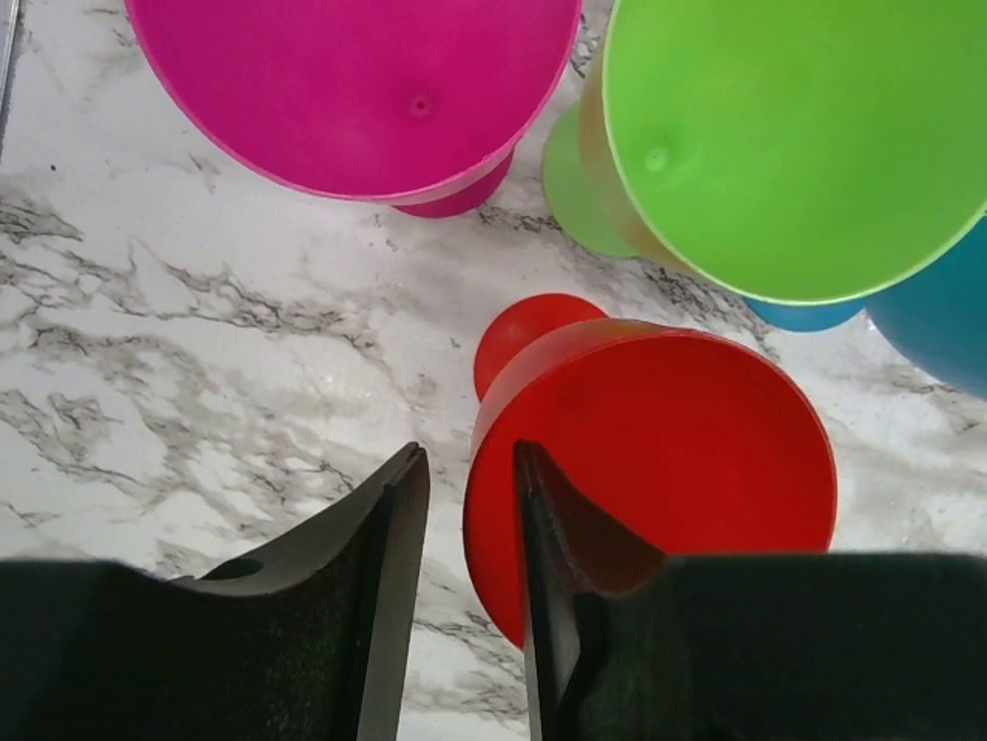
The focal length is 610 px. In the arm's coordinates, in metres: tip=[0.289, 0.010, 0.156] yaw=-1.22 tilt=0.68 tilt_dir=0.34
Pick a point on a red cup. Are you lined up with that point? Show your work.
Red cup: at (673, 425)
Going straight down, the gripper lands at: (477, 360)
Offset right in the image ≈ 0.054 m
Offset up in the image ≈ 0.003 m
Image right, in the arm's axes = (cos(yaw), sin(yaw)) = (cos(-1.22), sin(-1.22)) = (0.344, -0.939)
Image up, in the arm's axes = (-sin(yaw), cos(yaw)) = (0.939, 0.344)
Move = offset right × image right + offset up × image up = 0.054 × (0.344, -0.939) + 0.003 × (0.939, 0.344) = (0.021, -0.050) m
Goal = tip + move = (0.289, 0.010) + (0.021, -0.050) = (0.310, -0.040) m
Distance to move = √(0.021² + (-0.050)²) = 0.054 m
Lined up (within 0.02 m)? 0.054 ≥ 0.02, so no
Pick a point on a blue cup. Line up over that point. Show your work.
Blue cup: at (807, 320)
Going straight down, the gripper lands at: (477, 360)
Offset right in the image ≈ 0.156 m
Offset up in the image ≈ 0.019 m
Image right, in the arm's axes = (cos(yaw), sin(yaw)) = (cos(-1.22), sin(-1.22)) = (0.344, -0.939)
Image up, in the arm's axes = (-sin(yaw), cos(yaw)) = (0.939, 0.344)
Move = offset right × image right + offset up × image up = 0.156 × (0.344, -0.939) + 0.019 × (0.939, 0.344) = (0.072, -0.140) m
Goal = tip + move = (0.289, 0.010) + (0.072, -0.140) = (0.361, -0.130) m
Distance to move = √(0.072² + (-0.140)²) = 0.157 m
Lined up to begin with (within 0.02 m)? 0.157 ≥ 0.02, so no
